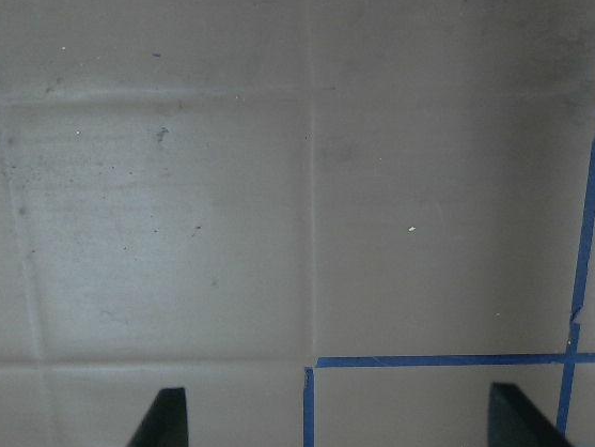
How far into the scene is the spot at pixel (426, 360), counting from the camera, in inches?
18 inches

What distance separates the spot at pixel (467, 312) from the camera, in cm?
44 centimetres

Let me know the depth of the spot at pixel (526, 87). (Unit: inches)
16 inches

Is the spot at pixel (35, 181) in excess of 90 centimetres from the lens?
No

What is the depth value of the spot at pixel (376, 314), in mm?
444 millimetres

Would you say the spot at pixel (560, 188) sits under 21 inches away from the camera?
Yes

